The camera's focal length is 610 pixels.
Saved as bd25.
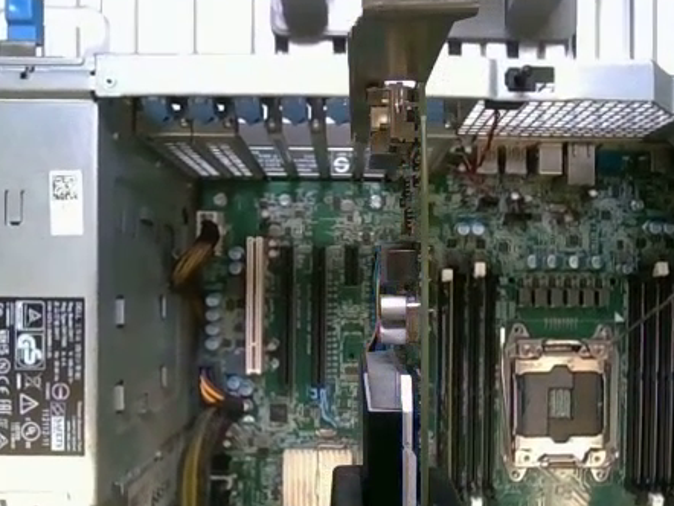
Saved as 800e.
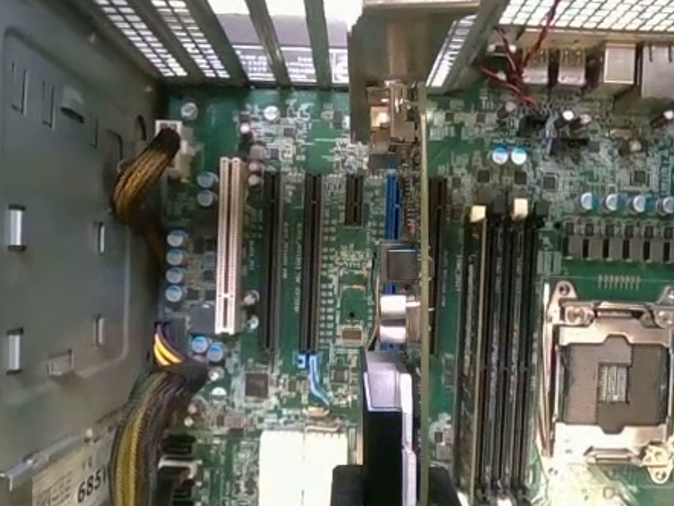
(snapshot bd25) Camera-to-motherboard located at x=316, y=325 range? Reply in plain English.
About 381 mm.
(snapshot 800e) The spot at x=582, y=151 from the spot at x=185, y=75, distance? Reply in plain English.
Looks like 198 mm.
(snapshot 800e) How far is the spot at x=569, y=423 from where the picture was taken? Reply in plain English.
About 298 mm.
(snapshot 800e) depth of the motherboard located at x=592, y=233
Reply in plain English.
The depth is 301 mm.
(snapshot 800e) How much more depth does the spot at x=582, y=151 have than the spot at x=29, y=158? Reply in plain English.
The spot at x=582, y=151 is farther by 108 mm.
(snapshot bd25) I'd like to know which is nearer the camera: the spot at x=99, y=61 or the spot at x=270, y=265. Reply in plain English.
Looks like the spot at x=99, y=61.
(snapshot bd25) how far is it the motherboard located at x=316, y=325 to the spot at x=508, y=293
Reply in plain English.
Approximately 125 mm.
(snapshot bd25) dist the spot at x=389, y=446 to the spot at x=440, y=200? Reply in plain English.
About 272 mm.
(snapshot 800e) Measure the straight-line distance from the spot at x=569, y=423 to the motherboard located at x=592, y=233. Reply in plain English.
It comes to 96 mm.
